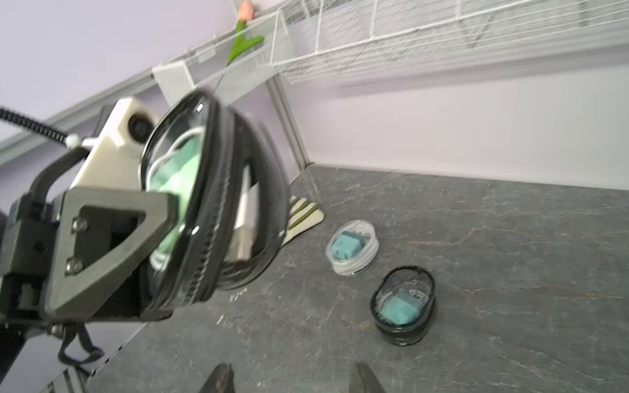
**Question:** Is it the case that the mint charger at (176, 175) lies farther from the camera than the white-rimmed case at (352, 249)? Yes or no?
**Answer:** No

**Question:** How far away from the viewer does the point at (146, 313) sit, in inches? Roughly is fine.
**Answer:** 6

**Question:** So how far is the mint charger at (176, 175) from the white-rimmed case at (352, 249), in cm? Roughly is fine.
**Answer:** 44

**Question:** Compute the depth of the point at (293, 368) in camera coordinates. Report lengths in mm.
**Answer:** 443

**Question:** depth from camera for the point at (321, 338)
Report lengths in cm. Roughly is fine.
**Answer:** 47

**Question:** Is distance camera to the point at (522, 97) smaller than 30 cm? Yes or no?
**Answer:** No

